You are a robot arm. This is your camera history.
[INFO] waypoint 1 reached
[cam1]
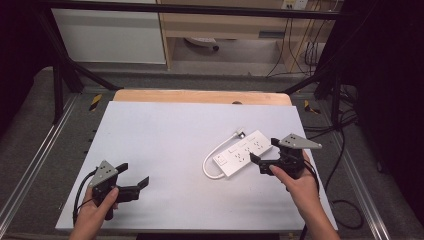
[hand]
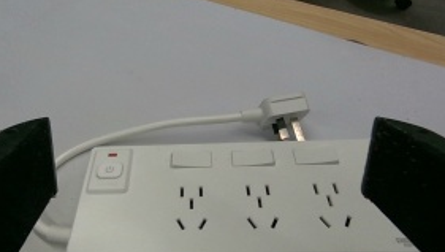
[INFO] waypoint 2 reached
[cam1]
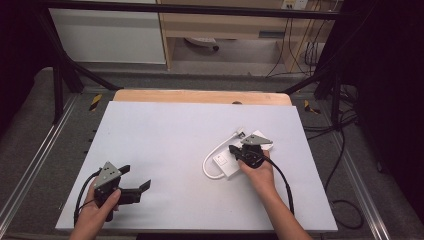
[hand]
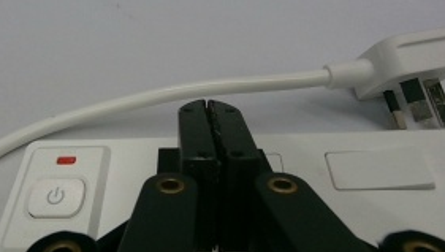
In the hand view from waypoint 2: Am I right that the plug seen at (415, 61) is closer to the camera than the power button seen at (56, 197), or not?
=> no
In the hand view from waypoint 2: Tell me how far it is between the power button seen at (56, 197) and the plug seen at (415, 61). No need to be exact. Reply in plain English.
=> The estimated distance from the plug seen at (415, 61) to the power button seen at (56, 197) is 14 centimetres.
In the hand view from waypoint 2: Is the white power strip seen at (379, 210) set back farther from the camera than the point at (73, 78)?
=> no
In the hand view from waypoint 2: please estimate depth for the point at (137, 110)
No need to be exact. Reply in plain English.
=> As far as I can tell, the point at (137, 110) is 16 centimetres from the camera.
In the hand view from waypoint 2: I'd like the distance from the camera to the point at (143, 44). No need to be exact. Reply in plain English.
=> The image puts the point at (143, 44) at a depth of 19 centimetres.
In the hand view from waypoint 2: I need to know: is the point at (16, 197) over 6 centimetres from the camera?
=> yes
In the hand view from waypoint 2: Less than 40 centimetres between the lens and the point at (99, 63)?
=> yes
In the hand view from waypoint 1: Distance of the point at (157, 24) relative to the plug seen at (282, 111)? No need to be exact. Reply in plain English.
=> The direct distance between the plug seen at (282, 111) and the point at (157, 24) works out to 23 centimetres.
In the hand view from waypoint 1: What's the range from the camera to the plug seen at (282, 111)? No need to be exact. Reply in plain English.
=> The camera sees the plug seen at (282, 111) at a depth of 28 centimetres.
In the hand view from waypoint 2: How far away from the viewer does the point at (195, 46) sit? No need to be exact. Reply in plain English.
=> Along the camera's viewing axis, the point at (195, 46) is 19 centimetres out.
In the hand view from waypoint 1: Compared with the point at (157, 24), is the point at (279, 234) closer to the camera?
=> yes
